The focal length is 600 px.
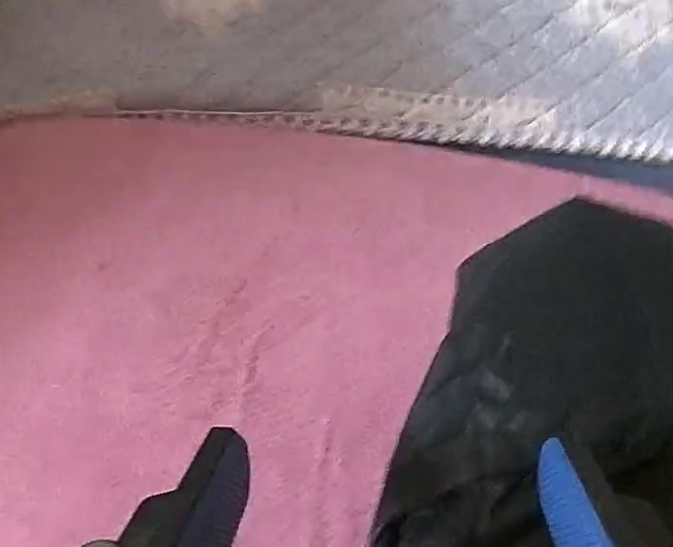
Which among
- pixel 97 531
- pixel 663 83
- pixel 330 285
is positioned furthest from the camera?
pixel 663 83

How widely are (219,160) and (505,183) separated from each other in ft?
0.547

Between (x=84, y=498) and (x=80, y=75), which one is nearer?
(x=84, y=498)

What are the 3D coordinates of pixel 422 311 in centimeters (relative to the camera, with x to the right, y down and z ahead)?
(3.7, 1.6, 25.3)

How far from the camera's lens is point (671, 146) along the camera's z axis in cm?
38.0

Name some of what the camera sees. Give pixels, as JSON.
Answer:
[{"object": "pink blanket", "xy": [6, 338]}]

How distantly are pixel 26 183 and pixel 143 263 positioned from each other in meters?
0.107

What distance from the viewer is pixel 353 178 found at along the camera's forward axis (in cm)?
32.4

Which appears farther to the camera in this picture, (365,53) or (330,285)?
(365,53)

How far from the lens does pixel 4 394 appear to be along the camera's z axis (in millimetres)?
215

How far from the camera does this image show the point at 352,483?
7.97 inches

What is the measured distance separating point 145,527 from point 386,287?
18.8cm

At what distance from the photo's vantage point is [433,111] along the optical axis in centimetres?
39.1

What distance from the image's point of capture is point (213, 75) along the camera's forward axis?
405mm

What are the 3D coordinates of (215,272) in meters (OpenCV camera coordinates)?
(-0.054, -0.001, 0.263)

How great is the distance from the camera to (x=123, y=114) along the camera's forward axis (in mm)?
402

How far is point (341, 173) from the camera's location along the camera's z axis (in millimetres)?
326

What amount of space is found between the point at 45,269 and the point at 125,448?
103mm
